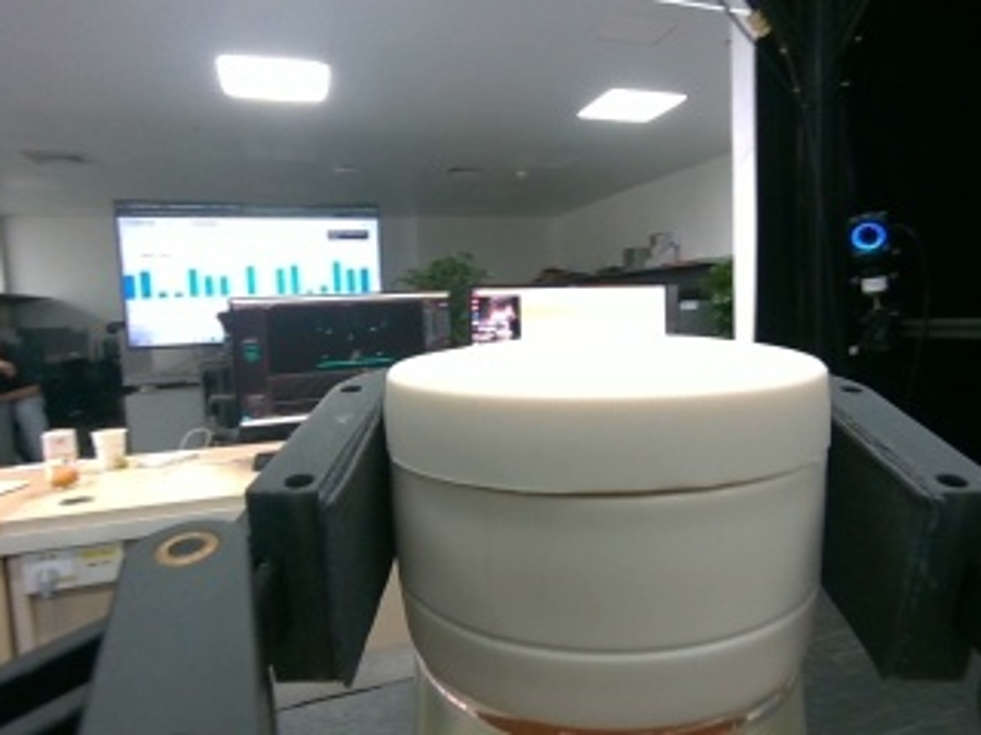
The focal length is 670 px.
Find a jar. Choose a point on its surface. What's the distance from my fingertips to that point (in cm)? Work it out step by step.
Where the fingertips would meet: pixel (601, 406), depth ≈ 11.2 cm
Jar: pixel (605, 519), depth ≈ 6.4 cm
Forward = object depth - fingertip depth = 6.4 - 11.2 = -4.8 cm
Right of the fingertips ≈ -0.4 cm
Down from the fingertips ≈ 0.8 cm
Total distance = sqrt(forward^2 + right^2 + down^2) = sqrt((-4.8)^2 + (-0.4)^2 + 0.8^2) = 4.9 cm
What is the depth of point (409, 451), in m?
0.074
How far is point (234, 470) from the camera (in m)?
1.525
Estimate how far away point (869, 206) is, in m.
1.233
